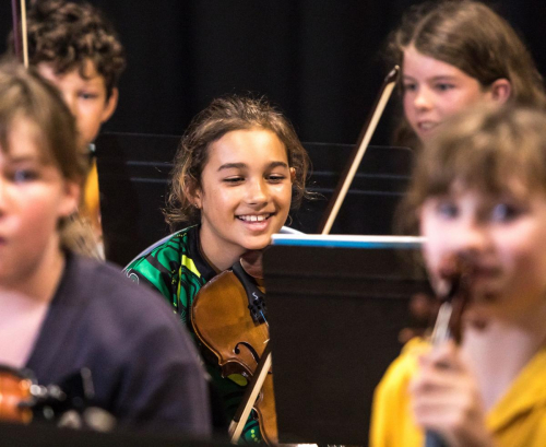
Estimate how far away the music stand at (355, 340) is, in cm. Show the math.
Edge pixels: (349, 236), (349, 445)
True span: about 24.2 cm
Apparent span = 445 - 236 = 209 px
Focal length: about 3570 px
Distance from the camera = focal length * true span / apparent span = 3570 * 24.2 / 209 = 413.4 cm
